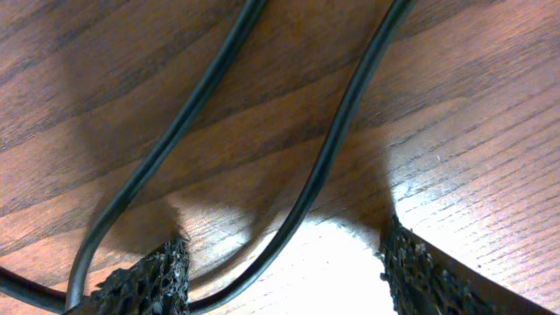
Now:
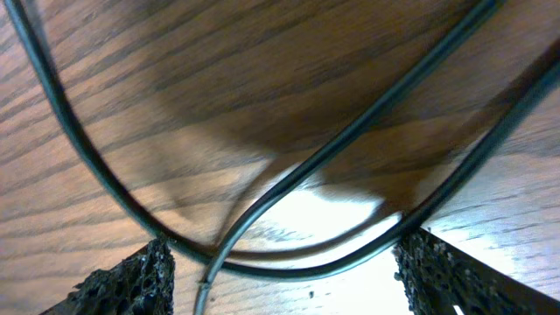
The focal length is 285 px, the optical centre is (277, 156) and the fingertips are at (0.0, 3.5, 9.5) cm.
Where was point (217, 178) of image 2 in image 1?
[54, 206]
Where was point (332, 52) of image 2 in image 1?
[133, 54]
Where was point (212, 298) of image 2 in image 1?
out of view
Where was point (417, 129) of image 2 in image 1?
[241, 120]
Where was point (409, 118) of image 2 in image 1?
[230, 111]
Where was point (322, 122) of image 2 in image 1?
[145, 129]
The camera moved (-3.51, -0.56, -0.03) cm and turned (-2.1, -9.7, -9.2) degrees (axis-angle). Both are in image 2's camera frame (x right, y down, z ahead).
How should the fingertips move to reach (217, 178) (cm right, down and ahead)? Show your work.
Same point in image 1: (54, 206)
Lens distortion: small
With the camera's turn undone = (54, 206) rotated by (2.1, 9.7, 9.2) degrees = (120, 162)
Shift in x = 120 - 217 = -97 px
Pixels from centre = 120 - 277 = -157 px
Depth = (focal length × move right - pixels from centre × move ahead) / shift = (285 × (-3.51) - (-157) × (-0.03)) / (-97) = (-1000.35 - 4.71) / (-97) = -1005.06 / (-97) = 10.4 cm
Right of the camera = (x - centre x) × depth / focal length = (217 - 277) × 10.4 / 285 = -2.2 cm
Down from the camera = (y - centre y) × depth / focal length = (178 - 156) × 10.4 / 285 = 0.8 cm
From the fingertips = (right, down, depth) - fingertips = (-2.2, 0.8, 10.4) - (0.0, 3.5, 9.5) = (-2.2, -2.7, 0.9) cm
If I closed now, would that point be between the fingertips? no
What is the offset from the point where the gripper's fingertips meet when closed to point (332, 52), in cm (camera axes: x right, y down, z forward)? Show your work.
Same point in image 1: (133, 54)
Lens distortion: small
With the camera's turn undone = (133, 54) rotated by (2.1, 9.7, 9.2) degrees = (205, 32)
Shift in x = 205 - 332 = -127 px
Pixels from centre = 205 - 277 = -72 px
Depth = (focal length × move right - pixels from centre × move ahead) / shift = (285 × (-3.51) - (-72) × (-0.03)) / (-127) = (-1000.35 - 2.16) / (-127) = -1002.51 / (-127) = 7.9 cm
Right of the camera = (x - centre x) × depth / focal length = (332 - 277) × 7.9 / 285 = 1.5 cm
Down from the camera = (y - centre y) × depth / focal length = (52 - 156) × 7.9 / 285 = -2.9 cm
From the fingertips = (right, down, depth) - fingertips = (1.5, -2.9, 7.9) - (0.0, 3.5, 9.5) = (1.5, -6.4, -1.6) cm
If I closed now, would that point be between the fingertips? no
